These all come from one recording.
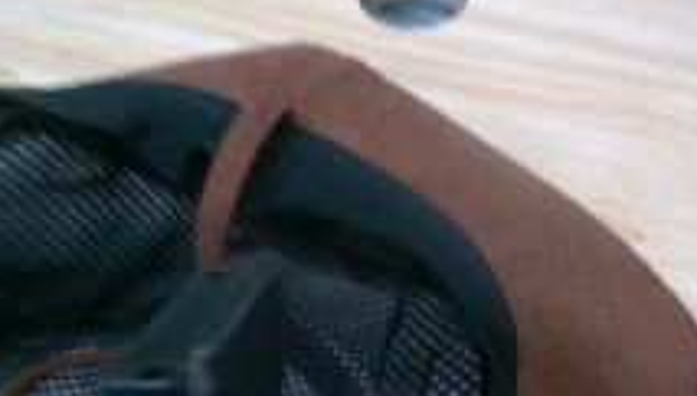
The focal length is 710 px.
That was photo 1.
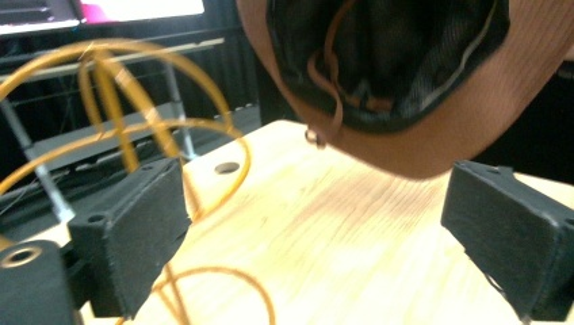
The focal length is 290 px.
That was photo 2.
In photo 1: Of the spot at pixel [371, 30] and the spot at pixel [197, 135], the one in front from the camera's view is the spot at pixel [197, 135].
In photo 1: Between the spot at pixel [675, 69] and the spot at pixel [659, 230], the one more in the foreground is the spot at pixel [659, 230].
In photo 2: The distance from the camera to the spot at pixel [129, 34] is 1593 millimetres.
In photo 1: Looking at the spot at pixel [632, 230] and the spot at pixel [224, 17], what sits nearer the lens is the spot at pixel [632, 230].
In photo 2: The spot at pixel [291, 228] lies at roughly 400 millimetres from the camera.
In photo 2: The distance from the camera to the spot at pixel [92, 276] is 63 millimetres.
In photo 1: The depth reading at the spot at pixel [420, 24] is 321 millimetres.
